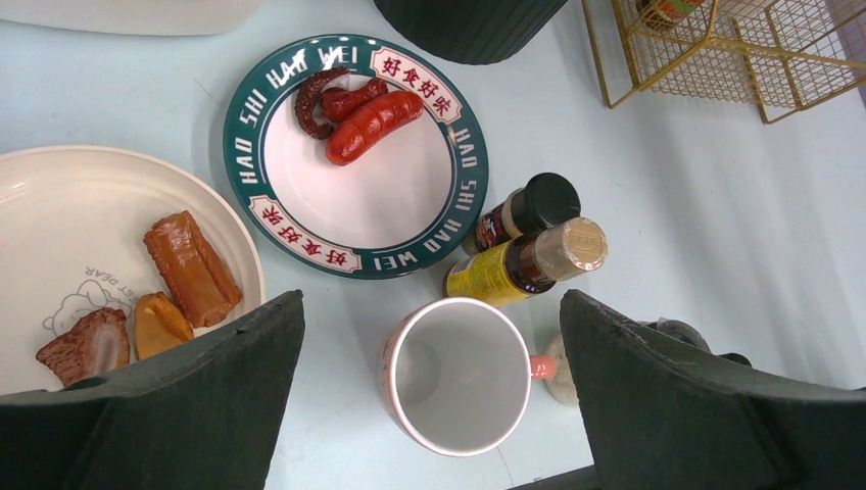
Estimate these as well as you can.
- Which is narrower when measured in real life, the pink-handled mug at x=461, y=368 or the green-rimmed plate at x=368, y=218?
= pink-handled mug
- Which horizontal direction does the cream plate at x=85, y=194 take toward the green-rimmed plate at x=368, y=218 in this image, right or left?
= right
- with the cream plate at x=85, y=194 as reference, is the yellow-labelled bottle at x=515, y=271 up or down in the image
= down
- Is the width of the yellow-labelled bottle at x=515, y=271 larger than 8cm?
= no
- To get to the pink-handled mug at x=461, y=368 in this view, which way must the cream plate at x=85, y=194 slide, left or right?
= right
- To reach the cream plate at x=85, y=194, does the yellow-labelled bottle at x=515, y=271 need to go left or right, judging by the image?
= left
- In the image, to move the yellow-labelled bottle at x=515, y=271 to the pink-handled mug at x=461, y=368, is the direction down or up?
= down
